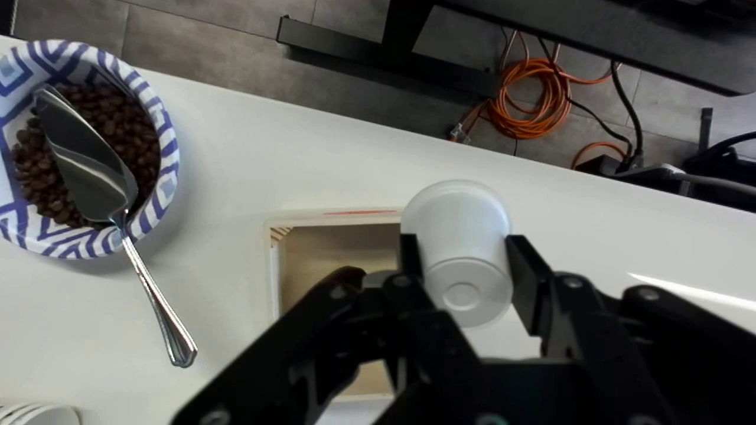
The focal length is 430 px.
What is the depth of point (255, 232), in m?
0.352
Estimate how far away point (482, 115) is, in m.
1.124
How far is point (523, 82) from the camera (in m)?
1.117
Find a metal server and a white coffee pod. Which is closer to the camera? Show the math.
Metal server: at (94, 171), depth ≈ 31.2 cm
White coffee pod: at (459, 251), depth ≈ 15.0 cm
Compare the depths: 15.0 < 31.2
Closer to the camera: white coffee pod
